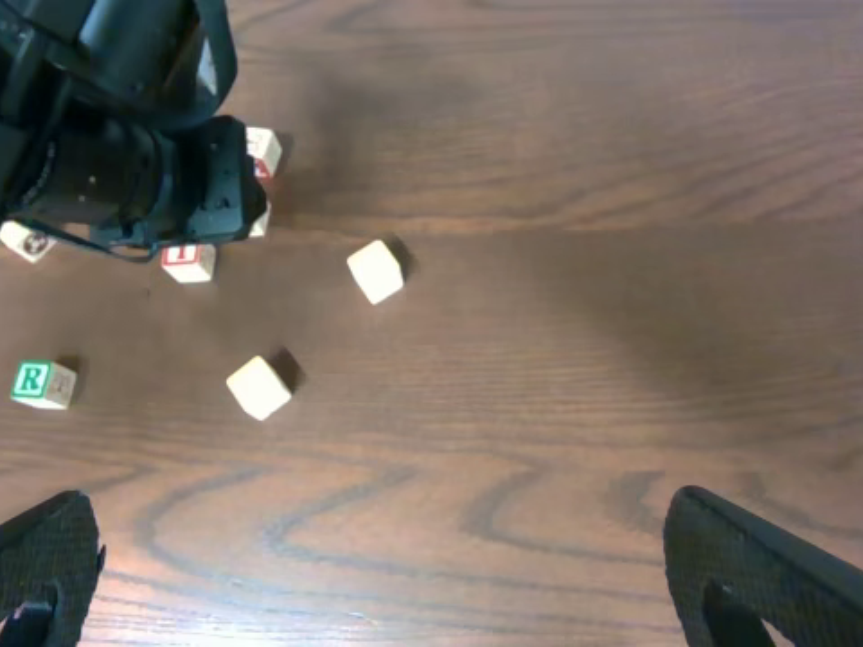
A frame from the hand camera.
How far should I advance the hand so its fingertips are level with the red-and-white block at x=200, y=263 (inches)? 14.3 in
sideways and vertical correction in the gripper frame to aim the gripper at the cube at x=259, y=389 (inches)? left: 3.2 in, down: 5.6 in
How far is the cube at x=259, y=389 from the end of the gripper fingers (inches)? 12.7 in
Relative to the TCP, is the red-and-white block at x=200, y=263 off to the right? no
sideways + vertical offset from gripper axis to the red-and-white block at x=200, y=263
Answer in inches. left: 5.4 in, down: 3.1 in
